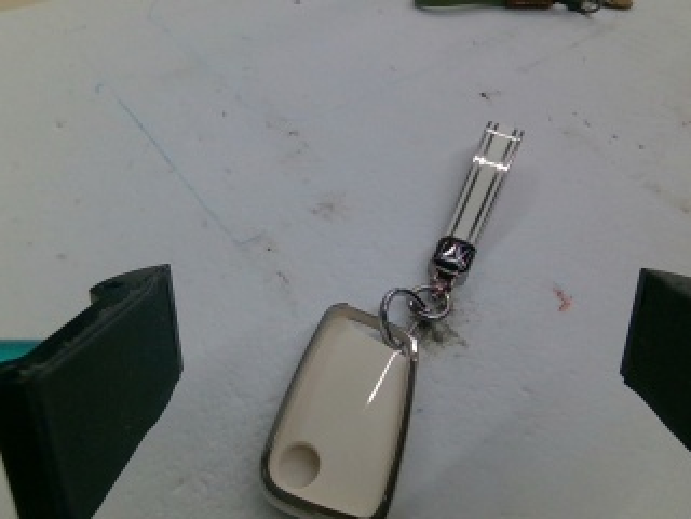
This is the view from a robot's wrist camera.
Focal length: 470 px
**camera to the key fob at column 344, row 418 longer than camera to the silver strap at column 480, row 195?**
no

**I'm wondering how far the silver strap at column 480, row 195 is from the key fob at column 344, row 418.**
11.5 centimetres

**Does the point at column 603, row 388 fall at a range of less than 41 centimetres from the camera?**
yes

**Compare the point at column 165, row 20 with the point at column 547, row 468: which one is closer to the camera?**
the point at column 547, row 468

